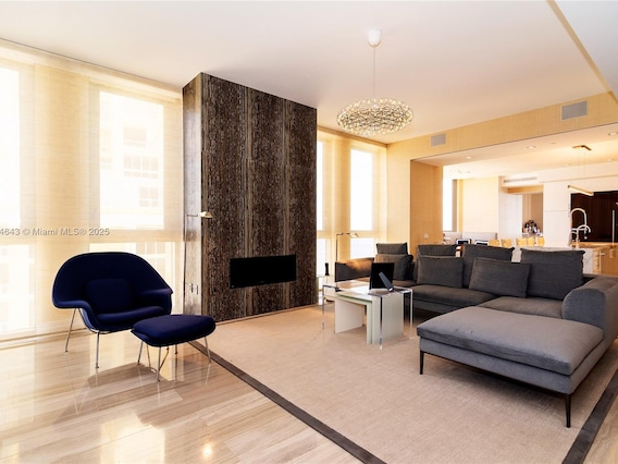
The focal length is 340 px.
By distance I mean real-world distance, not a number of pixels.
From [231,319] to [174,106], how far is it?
3194mm

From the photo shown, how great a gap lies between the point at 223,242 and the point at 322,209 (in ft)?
8.29

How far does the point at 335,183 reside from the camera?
22.7 ft

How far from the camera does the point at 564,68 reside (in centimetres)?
415

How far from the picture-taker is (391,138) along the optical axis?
7.45 m

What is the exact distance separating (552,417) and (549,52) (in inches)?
150

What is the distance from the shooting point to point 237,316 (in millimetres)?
4883

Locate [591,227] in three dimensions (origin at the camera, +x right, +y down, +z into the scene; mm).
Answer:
(7947, -135, 9365)

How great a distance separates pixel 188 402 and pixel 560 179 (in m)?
11.0

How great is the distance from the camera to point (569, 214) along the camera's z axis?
9.11 metres

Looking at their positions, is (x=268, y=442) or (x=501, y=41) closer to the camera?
(x=268, y=442)

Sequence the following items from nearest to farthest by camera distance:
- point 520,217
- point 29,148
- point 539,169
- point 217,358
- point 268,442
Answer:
1. point 268,442
2. point 217,358
3. point 29,148
4. point 539,169
5. point 520,217

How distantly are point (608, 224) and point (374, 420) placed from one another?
34.0ft

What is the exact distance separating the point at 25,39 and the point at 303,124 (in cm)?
357

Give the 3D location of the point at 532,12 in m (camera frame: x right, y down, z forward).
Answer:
(2.11, -2.06, 3.15)

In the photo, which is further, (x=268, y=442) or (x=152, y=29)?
(x=152, y=29)

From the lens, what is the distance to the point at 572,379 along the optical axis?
7.09 feet

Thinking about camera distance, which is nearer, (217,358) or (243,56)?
(217,358)

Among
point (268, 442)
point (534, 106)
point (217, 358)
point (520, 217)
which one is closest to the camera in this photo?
point (268, 442)

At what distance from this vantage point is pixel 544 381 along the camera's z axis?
88.5 inches

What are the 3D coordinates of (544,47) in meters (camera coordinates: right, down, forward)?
(2.62, -2.05, 3.71)

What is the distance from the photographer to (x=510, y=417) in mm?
2275

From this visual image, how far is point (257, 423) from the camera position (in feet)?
7.48
